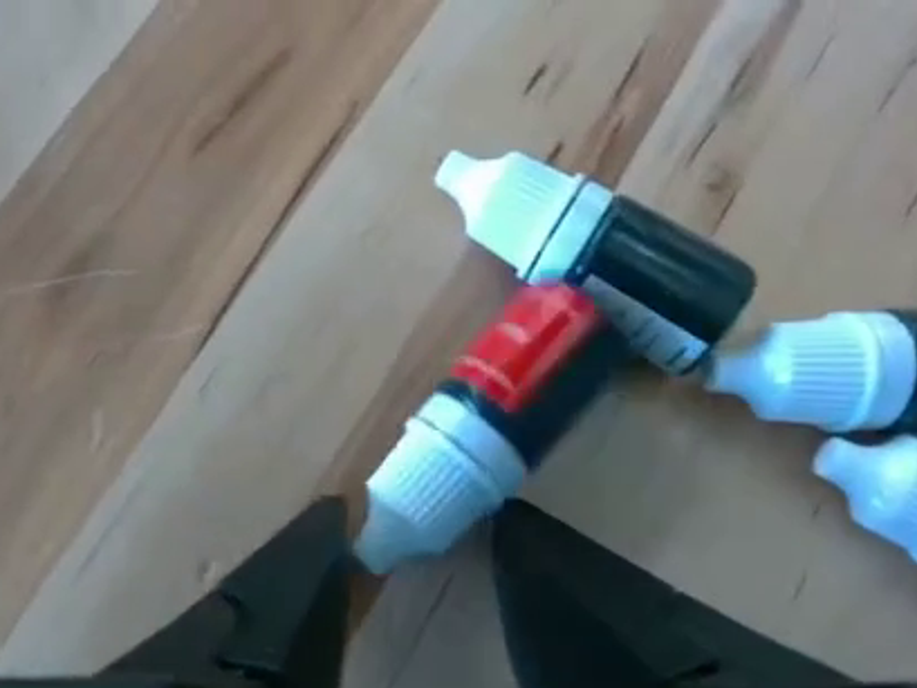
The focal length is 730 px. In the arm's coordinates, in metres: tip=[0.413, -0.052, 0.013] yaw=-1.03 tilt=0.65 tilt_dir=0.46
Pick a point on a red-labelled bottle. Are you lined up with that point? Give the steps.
Red-labelled bottle: at (507, 391)
Going straight down, the gripper lands at: (433, 536)
Error right in the picture ≈ 0.009 m
Error up in the picture ≈ 0.018 m
Picture right, in the arm's axes = (cos(yaw), sin(yaw)) = (cos(-1.03), sin(-1.03)) = (0.515, -0.857)
Picture up, in the arm's axes = (-sin(yaw), cos(yaw)) = (0.857, 0.515)
Move = error right × picture right + error up × picture up = 0.009 × (0.515, -0.857) + 0.018 × (0.857, 0.515) = (0.020, 0.002) m
New position = tip + move = (0.413, -0.052) + (0.020, 0.002) = (0.433, -0.050) m
Length of the move = √(0.020² + 0.002²) = 0.02010 m
Lined up (within 0.02 m)? 0.02010 ≥ 0.02, so no
